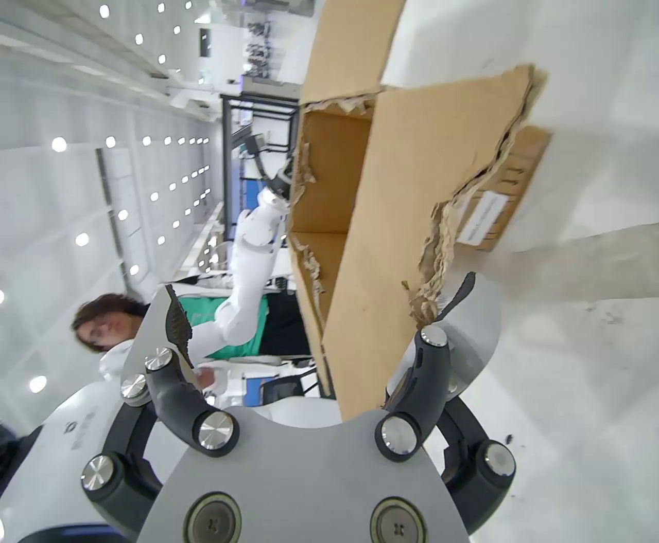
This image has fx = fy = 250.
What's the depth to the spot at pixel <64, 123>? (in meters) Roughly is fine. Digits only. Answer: 3.27
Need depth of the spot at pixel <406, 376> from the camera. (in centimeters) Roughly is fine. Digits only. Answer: 8
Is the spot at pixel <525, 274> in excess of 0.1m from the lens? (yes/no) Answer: yes
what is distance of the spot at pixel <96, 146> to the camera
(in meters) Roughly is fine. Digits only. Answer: 3.80
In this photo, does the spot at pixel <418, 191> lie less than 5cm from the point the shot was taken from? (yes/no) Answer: no
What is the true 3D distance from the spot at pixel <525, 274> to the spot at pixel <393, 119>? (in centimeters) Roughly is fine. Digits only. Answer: 18
